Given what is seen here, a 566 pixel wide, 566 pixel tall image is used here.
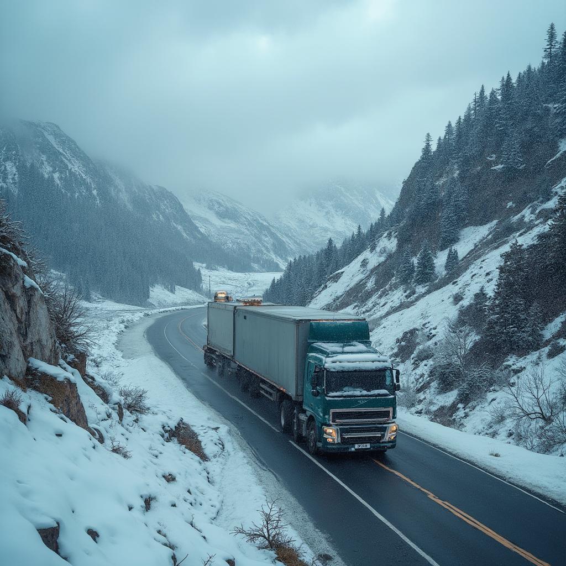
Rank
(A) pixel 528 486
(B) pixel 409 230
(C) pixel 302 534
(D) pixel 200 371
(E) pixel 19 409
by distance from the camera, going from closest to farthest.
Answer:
(E) pixel 19 409 < (C) pixel 302 534 < (A) pixel 528 486 < (D) pixel 200 371 < (B) pixel 409 230

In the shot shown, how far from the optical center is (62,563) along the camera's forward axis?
4.50 m

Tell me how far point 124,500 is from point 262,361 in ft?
35.4

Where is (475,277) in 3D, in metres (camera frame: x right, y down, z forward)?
(15.22, -0.41, 32.00)

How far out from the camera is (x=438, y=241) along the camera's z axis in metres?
54.8

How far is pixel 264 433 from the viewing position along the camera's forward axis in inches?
617

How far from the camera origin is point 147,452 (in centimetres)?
1063

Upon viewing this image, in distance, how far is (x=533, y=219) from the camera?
37.2 metres

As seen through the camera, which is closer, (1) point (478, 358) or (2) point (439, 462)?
(2) point (439, 462)

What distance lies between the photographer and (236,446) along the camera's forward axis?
1420 centimetres

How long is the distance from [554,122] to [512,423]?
51303 millimetres

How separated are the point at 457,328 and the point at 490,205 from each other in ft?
106

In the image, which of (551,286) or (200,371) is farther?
(200,371)

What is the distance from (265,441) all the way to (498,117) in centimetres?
6455

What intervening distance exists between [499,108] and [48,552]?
7352 cm

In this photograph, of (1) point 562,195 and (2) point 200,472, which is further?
(1) point 562,195

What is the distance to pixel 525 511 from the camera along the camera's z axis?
962cm

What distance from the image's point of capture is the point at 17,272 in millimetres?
8961

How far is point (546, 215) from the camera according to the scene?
33.0 metres

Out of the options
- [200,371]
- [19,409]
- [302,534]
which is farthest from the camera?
[200,371]

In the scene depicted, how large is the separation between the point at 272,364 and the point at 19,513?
1183 cm

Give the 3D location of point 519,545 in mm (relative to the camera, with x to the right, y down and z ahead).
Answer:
(4796, 5323, 8219)

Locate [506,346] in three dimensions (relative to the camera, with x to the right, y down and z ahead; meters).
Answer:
(12.02, 3.41, 21.83)
